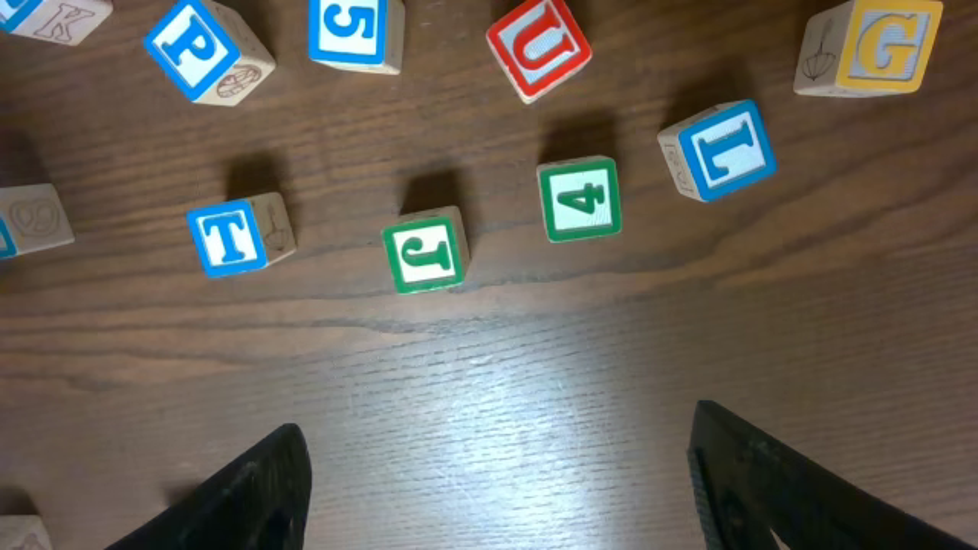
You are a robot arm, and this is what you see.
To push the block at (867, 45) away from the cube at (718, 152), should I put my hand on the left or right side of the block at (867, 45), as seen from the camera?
left
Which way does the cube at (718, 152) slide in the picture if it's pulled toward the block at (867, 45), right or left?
right
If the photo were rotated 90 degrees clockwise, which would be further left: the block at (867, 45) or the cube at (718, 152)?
the cube
